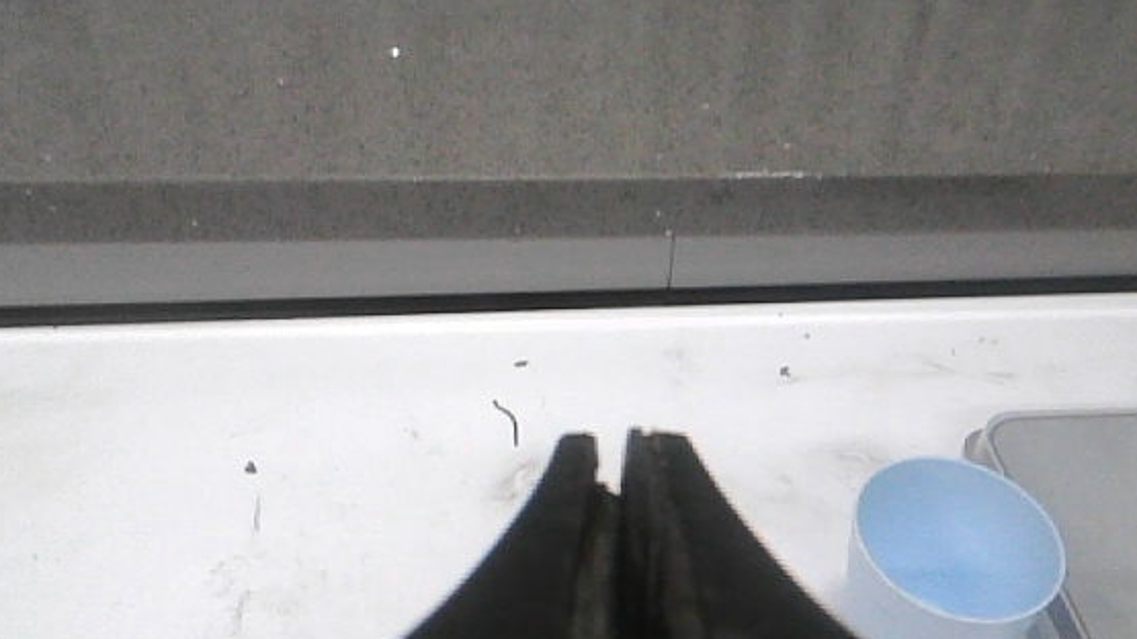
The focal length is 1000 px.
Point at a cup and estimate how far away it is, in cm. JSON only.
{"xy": [957, 558], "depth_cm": 42.4}
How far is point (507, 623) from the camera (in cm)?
7.8
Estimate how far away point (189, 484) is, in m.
0.48
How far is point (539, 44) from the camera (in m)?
0.66
